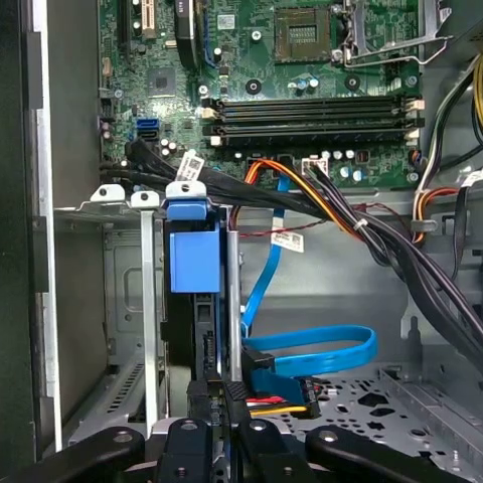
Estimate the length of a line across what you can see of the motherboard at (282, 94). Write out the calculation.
True size ≈ 24.3 cm
Opposite edges: (100, 94), (419, 94)
Size in pixels = 419 - 100 = 319 px
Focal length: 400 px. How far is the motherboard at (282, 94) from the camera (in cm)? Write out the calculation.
Depth = focal length * true size / size in pixels = 400 * 24.3 / 319 = 30.5 cm
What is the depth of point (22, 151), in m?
0.16
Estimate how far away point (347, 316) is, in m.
0.32
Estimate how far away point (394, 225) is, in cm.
31.1
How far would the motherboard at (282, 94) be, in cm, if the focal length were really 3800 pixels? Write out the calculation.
Depth = focal length * true size / size in pixels = 3800 * 24.3 / 319 = 289.5 cm
